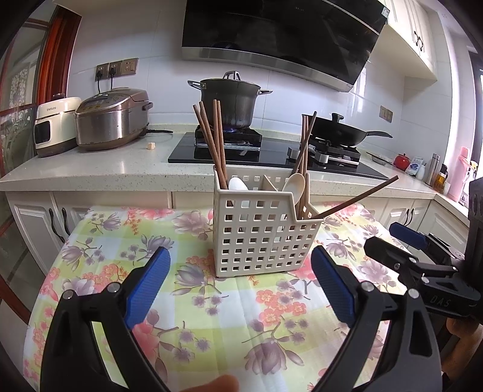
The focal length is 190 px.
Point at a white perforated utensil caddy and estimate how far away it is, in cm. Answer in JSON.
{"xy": [259, 236], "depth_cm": 23.0}
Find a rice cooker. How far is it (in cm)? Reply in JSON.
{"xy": [111, 118], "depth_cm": 43.8}
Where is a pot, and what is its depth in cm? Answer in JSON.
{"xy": [237, 96], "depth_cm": 51.1}
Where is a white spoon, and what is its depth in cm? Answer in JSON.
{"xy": [295, 183], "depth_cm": 26.7}
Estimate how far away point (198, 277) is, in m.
0.258
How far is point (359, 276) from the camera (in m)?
0.275
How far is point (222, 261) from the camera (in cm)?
24.4
